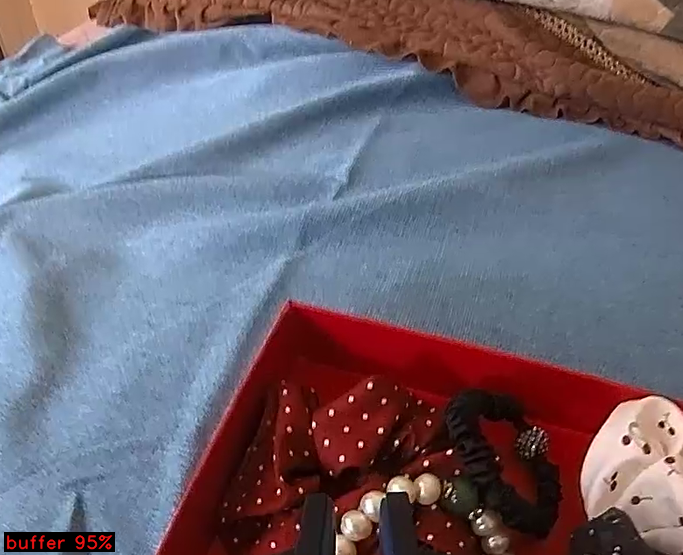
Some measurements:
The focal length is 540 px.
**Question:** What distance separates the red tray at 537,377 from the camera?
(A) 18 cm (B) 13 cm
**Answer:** A

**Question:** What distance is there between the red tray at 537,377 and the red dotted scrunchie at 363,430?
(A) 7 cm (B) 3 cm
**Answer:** A

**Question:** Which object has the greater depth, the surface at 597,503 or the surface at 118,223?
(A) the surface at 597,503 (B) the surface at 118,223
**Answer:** B

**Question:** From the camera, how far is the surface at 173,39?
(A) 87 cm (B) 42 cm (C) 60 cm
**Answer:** B

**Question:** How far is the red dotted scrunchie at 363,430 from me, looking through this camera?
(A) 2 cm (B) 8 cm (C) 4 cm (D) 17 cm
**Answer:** D

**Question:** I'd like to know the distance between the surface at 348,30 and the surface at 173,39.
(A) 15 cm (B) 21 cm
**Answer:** A

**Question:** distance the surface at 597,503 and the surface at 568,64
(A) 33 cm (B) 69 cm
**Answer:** A

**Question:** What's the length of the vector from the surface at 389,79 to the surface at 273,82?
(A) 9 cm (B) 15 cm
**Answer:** A

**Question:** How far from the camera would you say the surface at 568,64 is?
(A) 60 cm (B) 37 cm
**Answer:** B

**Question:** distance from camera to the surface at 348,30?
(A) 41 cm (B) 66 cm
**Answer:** A

